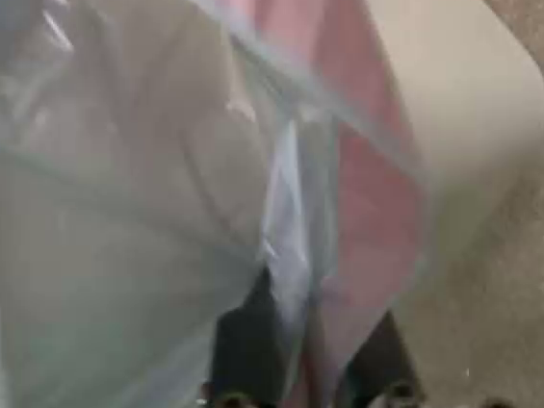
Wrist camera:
What's the depth of pixel (533, 15) in this frame, in inches? Digits only.

17.8

I want to know how far pixel (496, 270) is from the camera. In inches, please. Digits only.

16.3

the depth at pixel (454, 374), in inches? Digits only.

16.4

Is pixel (532, 14) or pixel (502, 387) the nearer one?

pixel (502, 387)

